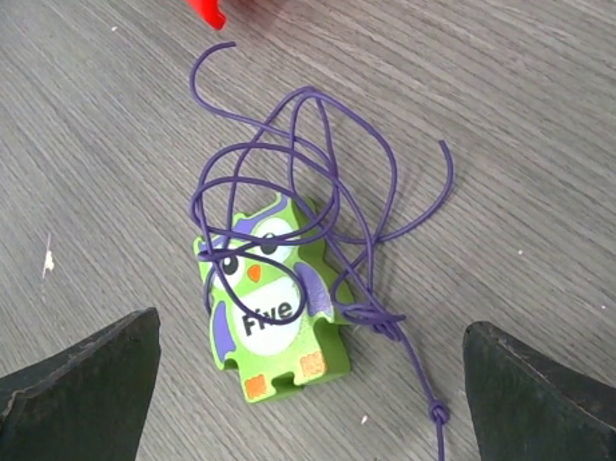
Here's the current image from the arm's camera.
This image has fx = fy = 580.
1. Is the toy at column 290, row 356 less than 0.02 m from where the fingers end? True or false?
False.
